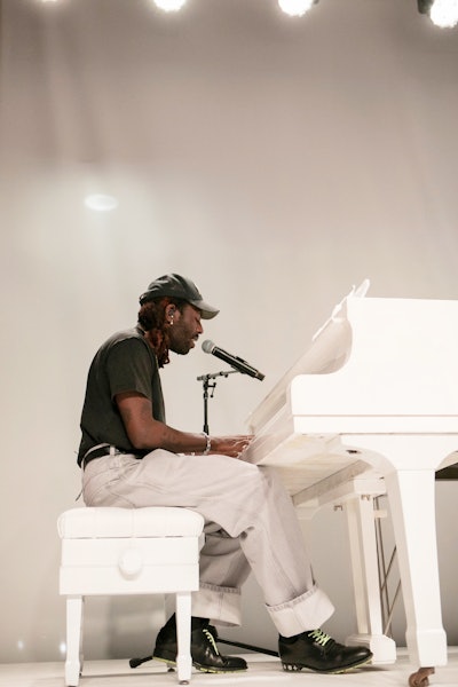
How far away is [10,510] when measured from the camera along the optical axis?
3.71 m

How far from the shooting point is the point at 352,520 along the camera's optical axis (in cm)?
294

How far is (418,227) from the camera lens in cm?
443

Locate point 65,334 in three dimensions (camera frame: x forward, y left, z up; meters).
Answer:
(3.95, 0.81, 0.04)

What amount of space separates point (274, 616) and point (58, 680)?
0.69 metres

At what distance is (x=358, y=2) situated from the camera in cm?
482

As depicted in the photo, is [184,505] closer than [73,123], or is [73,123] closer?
[184,505]

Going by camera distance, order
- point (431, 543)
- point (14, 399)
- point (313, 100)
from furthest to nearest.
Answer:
point (313, 100)
point (14, 399)
point (431, 543)

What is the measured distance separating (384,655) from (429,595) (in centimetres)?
81

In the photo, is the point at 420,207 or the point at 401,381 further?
the point at 420,207

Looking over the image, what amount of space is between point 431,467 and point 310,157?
282 centimetres

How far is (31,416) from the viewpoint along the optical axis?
3.84 m

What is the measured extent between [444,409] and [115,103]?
3.04m

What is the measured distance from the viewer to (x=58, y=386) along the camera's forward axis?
3.88 metres

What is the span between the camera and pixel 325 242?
4316 mm

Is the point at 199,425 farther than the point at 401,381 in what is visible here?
Yes

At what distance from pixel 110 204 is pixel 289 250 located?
984mm

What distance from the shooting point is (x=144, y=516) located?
2.25 meters

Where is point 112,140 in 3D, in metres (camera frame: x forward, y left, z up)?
(4.32, 0.63, 1.11)

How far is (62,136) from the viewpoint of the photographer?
14.0 ft

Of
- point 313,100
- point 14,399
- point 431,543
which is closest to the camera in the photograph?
point 431,543

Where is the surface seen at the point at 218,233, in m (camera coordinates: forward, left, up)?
(4.23, 0.06, 0.59)

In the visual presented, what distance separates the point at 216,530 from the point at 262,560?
0.43 meters
